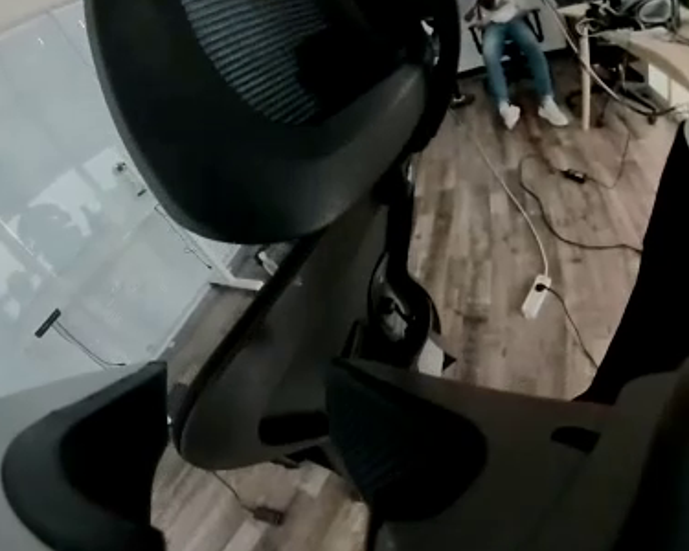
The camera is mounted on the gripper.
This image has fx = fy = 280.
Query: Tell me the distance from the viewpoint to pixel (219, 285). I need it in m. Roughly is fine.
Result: 2.00
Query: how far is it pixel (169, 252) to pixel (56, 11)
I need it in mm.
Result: 1965
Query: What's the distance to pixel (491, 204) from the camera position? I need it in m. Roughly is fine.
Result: 1.52
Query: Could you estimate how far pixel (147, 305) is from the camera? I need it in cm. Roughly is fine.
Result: 157
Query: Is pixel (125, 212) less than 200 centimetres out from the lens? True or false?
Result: true
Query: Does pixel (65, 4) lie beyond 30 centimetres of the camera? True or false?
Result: true
